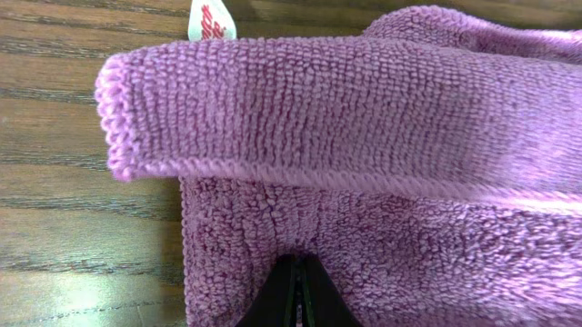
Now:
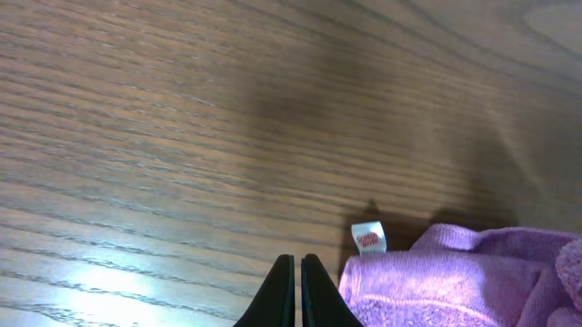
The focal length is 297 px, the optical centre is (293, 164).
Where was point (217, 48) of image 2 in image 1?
out of view
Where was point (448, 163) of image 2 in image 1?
out of view
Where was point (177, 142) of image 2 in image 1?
out of view
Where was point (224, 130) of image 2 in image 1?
out of view
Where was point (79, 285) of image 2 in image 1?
out of view
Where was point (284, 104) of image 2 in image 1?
out of view
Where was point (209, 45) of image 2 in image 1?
out of view
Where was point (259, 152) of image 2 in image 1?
out of view
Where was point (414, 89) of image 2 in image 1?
out of view
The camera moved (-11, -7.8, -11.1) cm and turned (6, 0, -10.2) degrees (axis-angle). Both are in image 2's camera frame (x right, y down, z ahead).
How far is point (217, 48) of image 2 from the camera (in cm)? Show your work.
Match in image 1: out of view, so can't triangulate
Estimated depth ≈ 16.9 cm
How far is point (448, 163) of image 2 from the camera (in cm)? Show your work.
Match in image 1: out of view, so can't triangulate
Estimated depth ≈ 20.4 cm
